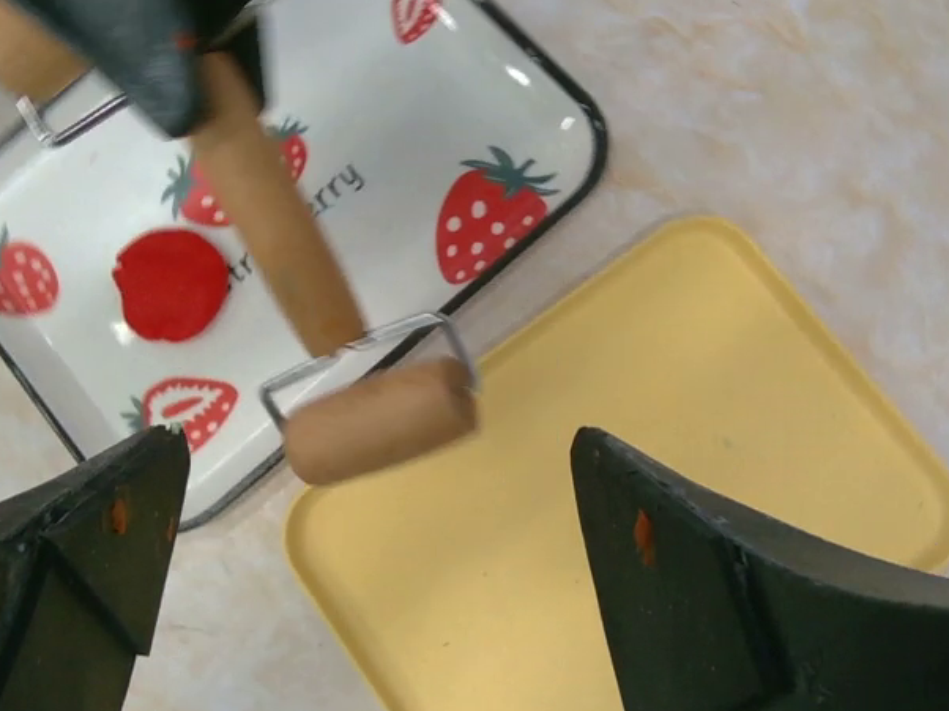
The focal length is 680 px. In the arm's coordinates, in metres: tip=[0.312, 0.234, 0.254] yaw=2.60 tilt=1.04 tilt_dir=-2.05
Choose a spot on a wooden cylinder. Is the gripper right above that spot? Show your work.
Wooden cylinder: at (404, 413)
Where the gripper would land: (396, 449)
Error right in the image ≈ 0.002 m
Error up in the image ≈ 0.010 m
Image right, in the arm's axes = (cos(yaw), sin(yaw)) = (cos(2.60), sin(2.60)) = (-0.857, 0.516)
Image up, in the arm's axes = (-sin(yaw), cos(yaw)) = (-0.516, -0.857)
Move = error right × image right + error up × image up = 0.002 × (-0.857, 0.516) + 0.010 × (-0.516, -0.857) = (-0.007, -0.008) m
Target = tip + move = (0.312, 0.234) + (-0.007, -0.008) = (0.305, 0.226) m
Length of the move = √((-0.007)² + (-0.008)²) = 0.011 m
Lined up (within 0.02 m)? 0.011 < 0.02, so yes
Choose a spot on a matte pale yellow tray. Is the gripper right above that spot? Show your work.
Matte pale yellow tray: at (683, 355)
Where the gripper would land: (396, 449)
Error right in the image ≈ 0.143 m
Error up in the image ≈ 0.056 m
Image right, in the arm's axes = (cos(yaw), sin(yaw)) = (cos(2.60), sin(2.60)) = (-0.857, 0.516)
Image up, in the arm's axes = (-sin(yaw), cos(yaw)) = (-0.516, -0.857)
Move = error right × image right + error up × image up = 0.143 × (-0.857, 0.516) + 0.056 × (-0.516, -0.857) = (-0.151, 0.026) m
Target = tip + move = (0.312, 0.234) + (-0.151, 0.026) = (0.161, 0.260) m
Length of the move = √((-0.151)² + 0.026²) = 0.153 m
Lined up (within 0.02 m)? 0.153 ≥ 0.02, so no
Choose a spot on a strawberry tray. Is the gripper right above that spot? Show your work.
Strawberry tray: at (440, 134)
Where the gripper would land: (396, 449)
Error right in the image ≈ 0.010 m
Error up in the image ≈ 0.188 m
Image right, in the arm's axes = (cos(yaw), sin(yaw)) = (cos(2.60), sin(2.60)) = (-0.857, 0.516)
Image up, in the arm's axes = (-sin(yaw), cos(yaw)) = (-0.516, -0.857)
Move = error right × image right + error up × image up = 0.010 × (-0.857, 0.516) + 0.188 × (-0.516, -0.857) = (-0.106, -0.156) m
Target = tip + move = (0.312, 0.234) + (-0.106, -0.156) = (0.206, 0.078) m
Length of the move = √((-0.106)² + (-0.156)²) = 0.189 m
Lined up (within 0.02 m)? 0.189 ≥ 0.02, so no
